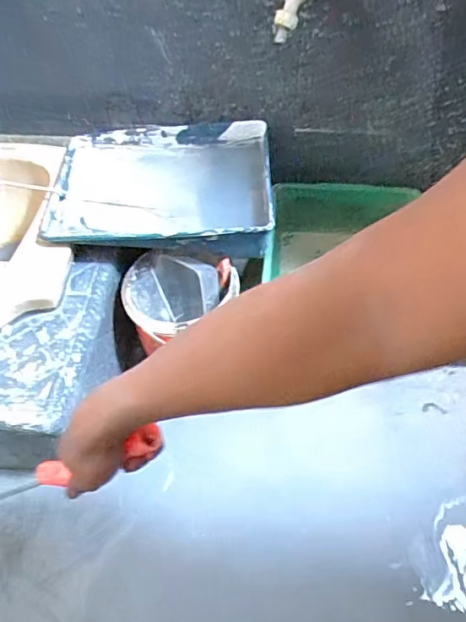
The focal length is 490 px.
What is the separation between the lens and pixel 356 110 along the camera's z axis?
915 millimetres

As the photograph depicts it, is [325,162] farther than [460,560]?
Yes

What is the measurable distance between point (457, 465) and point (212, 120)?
2.463ft

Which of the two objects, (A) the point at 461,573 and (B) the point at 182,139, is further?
(B) the point at 182,139

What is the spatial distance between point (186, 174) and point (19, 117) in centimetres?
41.9

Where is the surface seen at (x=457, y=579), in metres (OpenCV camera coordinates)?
(0.334, 0.398, 0.724)

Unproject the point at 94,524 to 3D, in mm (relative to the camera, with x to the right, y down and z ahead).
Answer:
(-213, 327, 746)

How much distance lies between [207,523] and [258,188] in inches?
22.27

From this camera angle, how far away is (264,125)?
0.905 m

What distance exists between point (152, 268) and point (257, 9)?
0.450 metres

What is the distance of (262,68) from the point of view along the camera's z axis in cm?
87.6

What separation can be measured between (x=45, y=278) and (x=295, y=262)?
0.503m

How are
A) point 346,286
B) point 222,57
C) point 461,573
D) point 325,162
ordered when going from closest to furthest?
point 346,286 < point 461,573 < point 222,57 < point 325,162

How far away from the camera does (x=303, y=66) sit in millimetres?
859

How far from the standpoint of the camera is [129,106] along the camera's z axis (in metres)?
0.941

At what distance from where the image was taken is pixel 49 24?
0.851 m

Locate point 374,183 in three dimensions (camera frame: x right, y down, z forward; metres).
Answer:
(0.292, -0.262, 1.006)

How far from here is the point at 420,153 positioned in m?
0.961

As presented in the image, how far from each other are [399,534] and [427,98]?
75.3 cm

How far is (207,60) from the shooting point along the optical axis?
34.26 inches

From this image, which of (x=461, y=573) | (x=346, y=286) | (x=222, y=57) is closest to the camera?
(x=346, y=286)

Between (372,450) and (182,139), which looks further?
(182,139)

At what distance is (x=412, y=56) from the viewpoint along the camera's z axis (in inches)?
32.95
